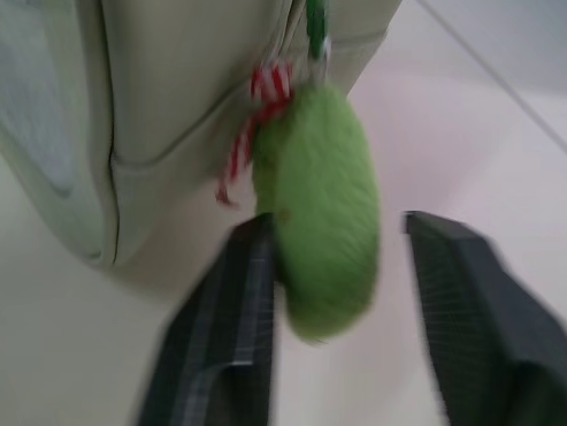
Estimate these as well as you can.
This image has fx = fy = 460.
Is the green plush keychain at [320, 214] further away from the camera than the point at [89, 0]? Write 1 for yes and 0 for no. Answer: 1
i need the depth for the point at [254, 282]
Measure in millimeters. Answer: approximately 71mm
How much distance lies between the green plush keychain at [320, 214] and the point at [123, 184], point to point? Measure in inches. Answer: approximately 1.7in
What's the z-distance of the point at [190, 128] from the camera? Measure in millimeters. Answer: approximately 101mm
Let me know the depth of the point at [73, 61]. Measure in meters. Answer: approximately 0.072m
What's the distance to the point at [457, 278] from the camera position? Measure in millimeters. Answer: approximately 71mm
